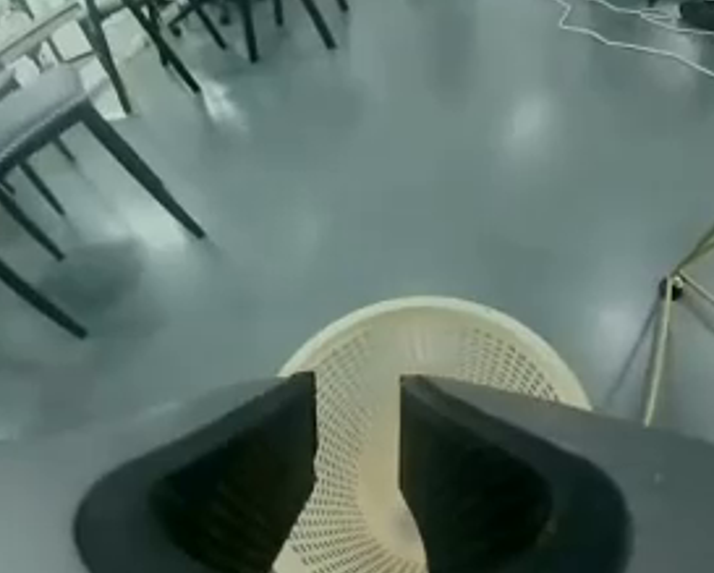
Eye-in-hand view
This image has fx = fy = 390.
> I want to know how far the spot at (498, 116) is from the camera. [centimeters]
96.2 centimeters
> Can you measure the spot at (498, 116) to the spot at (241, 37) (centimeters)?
147.9 centimeters
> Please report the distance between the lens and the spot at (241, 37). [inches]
67.2 inches
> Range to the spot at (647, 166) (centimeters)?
76.5 centimeters
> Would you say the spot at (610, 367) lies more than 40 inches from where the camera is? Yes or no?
no
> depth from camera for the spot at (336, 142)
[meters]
1.038 meters
